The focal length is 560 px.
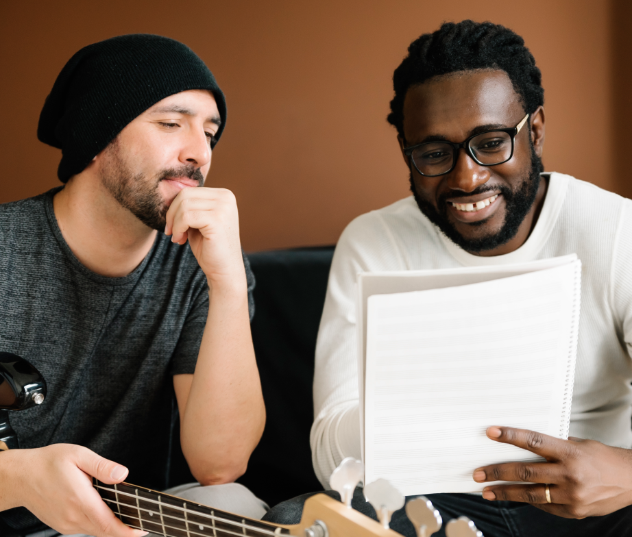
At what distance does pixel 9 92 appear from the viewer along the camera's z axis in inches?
85.3

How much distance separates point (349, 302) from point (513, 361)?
0.54 meters

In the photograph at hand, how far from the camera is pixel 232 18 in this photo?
1971mm

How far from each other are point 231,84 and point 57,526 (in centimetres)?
152

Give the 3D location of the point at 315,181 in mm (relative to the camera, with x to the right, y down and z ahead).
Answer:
(-1, -306, 1975)

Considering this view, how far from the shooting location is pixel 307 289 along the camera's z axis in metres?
1.68

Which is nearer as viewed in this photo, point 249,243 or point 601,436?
point 601,436

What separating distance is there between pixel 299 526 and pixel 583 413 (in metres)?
0.79

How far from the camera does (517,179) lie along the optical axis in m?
1.14

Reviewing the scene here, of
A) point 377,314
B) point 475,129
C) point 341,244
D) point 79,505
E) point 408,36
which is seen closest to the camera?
point 377,314

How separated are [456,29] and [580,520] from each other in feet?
3.32

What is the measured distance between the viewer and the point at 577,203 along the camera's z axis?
3.90ft

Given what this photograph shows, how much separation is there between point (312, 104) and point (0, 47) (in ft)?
4.05

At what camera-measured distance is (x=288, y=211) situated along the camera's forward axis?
79.4 inches

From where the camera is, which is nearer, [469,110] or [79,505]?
[79,505]

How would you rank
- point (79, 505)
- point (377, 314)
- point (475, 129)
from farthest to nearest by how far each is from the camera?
point (475, 129) → point (79, 505) → point (377, 314)

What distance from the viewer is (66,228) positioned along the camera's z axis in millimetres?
1270

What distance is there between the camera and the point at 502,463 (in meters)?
0.81

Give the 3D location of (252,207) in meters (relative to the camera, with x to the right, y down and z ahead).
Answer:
(-0.23, -0.22, 2.03)

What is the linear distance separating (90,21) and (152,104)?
44.6 inches

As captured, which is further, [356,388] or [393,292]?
[356,388]

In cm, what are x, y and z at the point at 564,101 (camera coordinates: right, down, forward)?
(78, -52, 175)

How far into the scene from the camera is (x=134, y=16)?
2037mm
